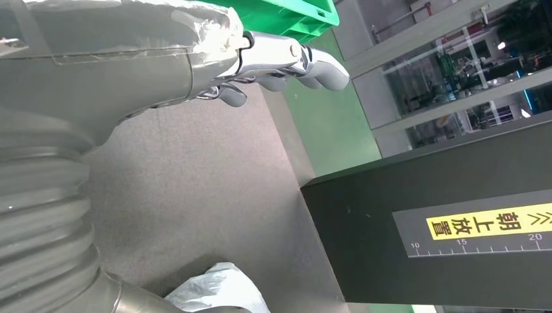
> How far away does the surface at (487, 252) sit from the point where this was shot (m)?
around 0.22 m
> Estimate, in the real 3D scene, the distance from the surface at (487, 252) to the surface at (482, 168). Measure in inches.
around 3 in
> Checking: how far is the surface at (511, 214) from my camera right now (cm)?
around 21 cm
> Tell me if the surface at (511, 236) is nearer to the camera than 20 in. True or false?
true
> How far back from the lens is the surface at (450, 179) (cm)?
around 22 cm
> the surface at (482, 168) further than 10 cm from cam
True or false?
true
